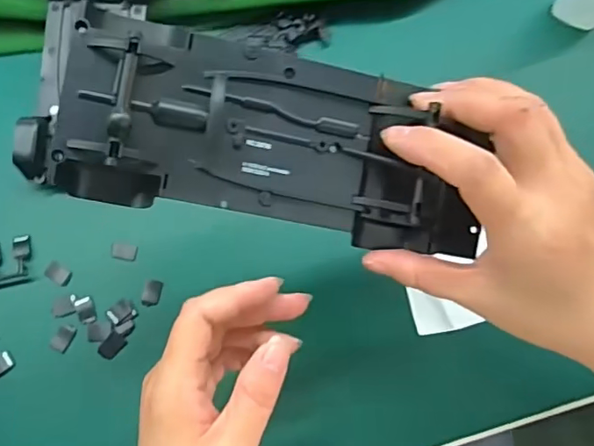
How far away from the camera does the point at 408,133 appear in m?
0.23

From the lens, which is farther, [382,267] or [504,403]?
[504,403]

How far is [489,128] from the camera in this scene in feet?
0.77

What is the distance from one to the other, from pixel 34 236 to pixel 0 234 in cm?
2.3

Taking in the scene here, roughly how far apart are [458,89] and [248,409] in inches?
6.47

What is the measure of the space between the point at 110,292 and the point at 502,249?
0.22 m

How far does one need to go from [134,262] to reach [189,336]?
0.13 m

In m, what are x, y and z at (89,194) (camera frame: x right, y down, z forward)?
(-0.086, -0.012, 0.213)

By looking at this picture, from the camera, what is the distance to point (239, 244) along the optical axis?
14.35 inches

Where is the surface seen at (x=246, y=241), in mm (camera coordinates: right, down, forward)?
(-35, 13, 366)

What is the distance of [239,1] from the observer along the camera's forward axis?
0.38 m

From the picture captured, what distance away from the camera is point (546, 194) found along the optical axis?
0.745 ft

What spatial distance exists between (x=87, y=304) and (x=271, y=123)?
18.3 centimetres

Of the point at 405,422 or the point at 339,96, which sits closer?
the point at 339,96

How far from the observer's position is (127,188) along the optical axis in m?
0.22

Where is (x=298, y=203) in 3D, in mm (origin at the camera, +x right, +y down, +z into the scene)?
(0, -8, 231)

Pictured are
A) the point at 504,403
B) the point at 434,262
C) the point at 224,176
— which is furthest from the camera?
the point at 504,403

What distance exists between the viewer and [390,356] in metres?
0.36

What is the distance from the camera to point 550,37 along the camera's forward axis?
441 millimetres

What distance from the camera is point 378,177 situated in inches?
9.74

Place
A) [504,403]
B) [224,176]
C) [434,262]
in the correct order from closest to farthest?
1. [224,176]
2. [434,262]
3. [504,403]

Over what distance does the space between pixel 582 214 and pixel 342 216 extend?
0.09 m

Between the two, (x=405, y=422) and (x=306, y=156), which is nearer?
(x=306, y=156)
